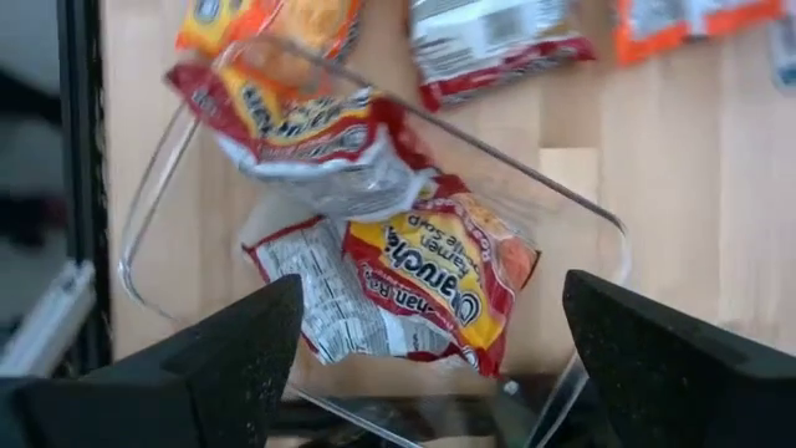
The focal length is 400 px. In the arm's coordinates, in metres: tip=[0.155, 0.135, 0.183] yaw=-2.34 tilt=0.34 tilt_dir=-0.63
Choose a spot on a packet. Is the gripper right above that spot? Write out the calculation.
Packet: at (443, 260)
Spot straight below the gripper: (426, 251)
Error right in the image ~ 0.009 m
Error up in the image ~ -0.005 m
Image right, in the arm's axes = (cos(yaw), sin(yaw)) = (cos(-2.34), sin(-2.34)) = (-0.696, -0.718)
Image up, in the arm's axes = (-sin(yaw), cos(yaw)) = (0.718, -0.696)
Move = error right * image right + error up * image up = 0.009 * (-0.696, -0.718) + (-0.005) * (0.718, -0.696) = (-0.010, -0.003) m
Target = tip + move = (0.155, 0.135) + (-0.010, -0.003) = (0.145, 0.132) m
Length of the move = sqrt((-0.010)**2 + (-0.003)**2) = 0.010 m
Lined up (within 0.02 m)? 0.010 < 0.02, so yes
